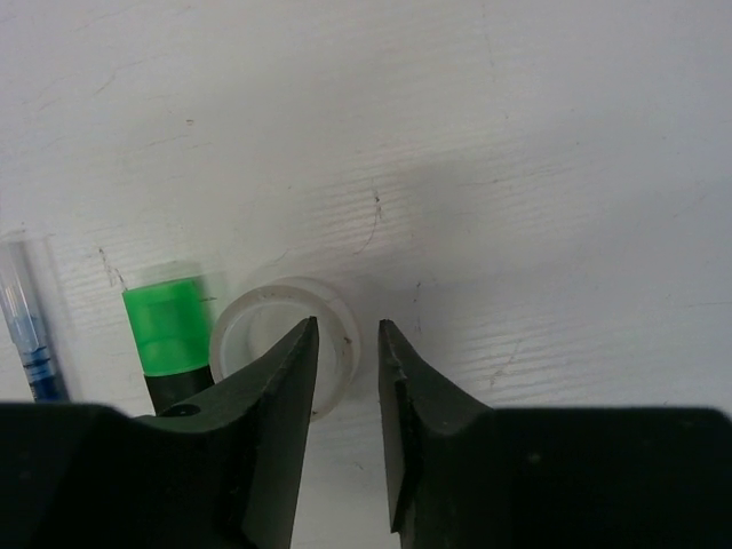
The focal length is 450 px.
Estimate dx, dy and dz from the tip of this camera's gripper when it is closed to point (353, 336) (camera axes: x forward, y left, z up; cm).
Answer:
(1.1, -0.2, -0.3)

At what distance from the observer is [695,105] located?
0.139 meters

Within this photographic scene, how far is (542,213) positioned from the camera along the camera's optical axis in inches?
5.90

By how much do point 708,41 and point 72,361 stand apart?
25.5 cm

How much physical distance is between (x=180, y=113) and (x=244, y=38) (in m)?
0.035

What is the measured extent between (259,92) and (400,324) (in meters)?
0.097

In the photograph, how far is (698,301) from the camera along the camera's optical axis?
14.7cm

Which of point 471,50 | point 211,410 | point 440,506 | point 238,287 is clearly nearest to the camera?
point 440,506

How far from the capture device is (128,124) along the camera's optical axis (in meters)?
0.166

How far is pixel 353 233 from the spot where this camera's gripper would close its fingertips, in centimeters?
3.5

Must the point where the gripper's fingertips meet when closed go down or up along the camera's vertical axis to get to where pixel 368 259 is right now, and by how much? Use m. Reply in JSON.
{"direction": "up", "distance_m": 0.024}

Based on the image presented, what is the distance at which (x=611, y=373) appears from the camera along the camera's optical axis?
0.154 m

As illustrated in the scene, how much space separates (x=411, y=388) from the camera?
89 millimetres

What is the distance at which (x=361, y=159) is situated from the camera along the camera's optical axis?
0.156 meters

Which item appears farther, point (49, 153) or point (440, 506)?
point (49, 153)

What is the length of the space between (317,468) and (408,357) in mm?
91

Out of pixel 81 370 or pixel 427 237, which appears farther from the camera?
pixel 81 370

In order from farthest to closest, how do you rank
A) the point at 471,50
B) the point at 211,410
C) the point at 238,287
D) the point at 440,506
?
the point at 238,287 → the point at 471,50 → the point at 211,410 → the point at 440,506

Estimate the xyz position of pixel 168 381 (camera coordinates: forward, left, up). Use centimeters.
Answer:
(16.2, 7.2, -3.6)

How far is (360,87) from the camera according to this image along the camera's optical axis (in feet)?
0.500

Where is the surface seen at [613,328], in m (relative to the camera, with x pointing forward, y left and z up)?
(0.152, -0.084, -0.016)

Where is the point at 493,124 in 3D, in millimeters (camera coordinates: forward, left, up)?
(148, -42, 52)

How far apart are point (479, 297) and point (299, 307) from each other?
0.064 metres

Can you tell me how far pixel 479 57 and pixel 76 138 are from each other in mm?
151

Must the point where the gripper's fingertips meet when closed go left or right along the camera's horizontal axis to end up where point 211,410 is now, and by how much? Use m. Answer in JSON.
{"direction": "left", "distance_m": 0.020}

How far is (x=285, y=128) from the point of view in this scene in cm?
15.8
